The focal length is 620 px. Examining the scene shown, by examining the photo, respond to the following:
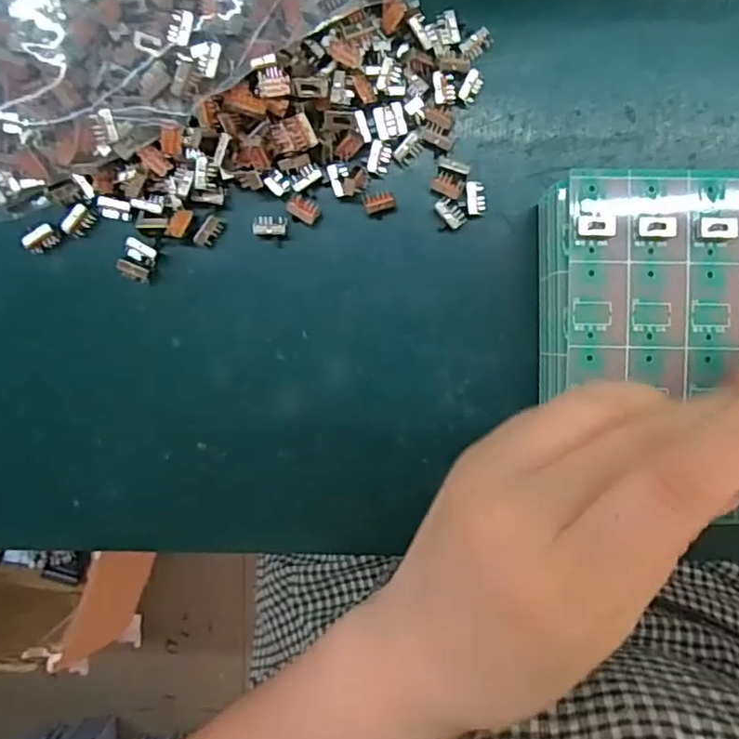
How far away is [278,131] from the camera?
0.803ft

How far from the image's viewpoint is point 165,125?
0.241 meters

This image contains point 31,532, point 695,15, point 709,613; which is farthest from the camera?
point 709,613

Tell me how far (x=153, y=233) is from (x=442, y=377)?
135mm

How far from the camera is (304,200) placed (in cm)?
25.7

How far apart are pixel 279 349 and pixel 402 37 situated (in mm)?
137

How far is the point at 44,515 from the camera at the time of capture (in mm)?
283

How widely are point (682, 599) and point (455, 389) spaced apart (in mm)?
191

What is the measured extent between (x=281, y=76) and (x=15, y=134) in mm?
109

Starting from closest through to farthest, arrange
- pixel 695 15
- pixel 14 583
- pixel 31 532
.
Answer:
pixel 695 15
pixel 31 532
pixel 14 583

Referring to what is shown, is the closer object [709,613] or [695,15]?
[695,15]

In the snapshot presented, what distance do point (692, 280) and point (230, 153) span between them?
17.9 cm

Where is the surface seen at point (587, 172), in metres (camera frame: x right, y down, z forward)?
(0.078, -0.071, 0.212)

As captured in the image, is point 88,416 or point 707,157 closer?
point 707,157

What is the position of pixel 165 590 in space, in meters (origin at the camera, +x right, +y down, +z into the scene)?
(-0.294, 0.320, 0.974)

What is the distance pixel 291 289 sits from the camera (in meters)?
0.267

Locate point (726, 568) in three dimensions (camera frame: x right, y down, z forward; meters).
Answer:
(0.212, 0.118, 0.362)

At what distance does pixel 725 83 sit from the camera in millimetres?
239

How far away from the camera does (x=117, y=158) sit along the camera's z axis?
0.254 metres

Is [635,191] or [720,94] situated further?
[720,94]

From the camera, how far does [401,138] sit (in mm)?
250

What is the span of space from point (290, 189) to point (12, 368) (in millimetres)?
139

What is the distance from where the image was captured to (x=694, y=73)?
239 millimetres
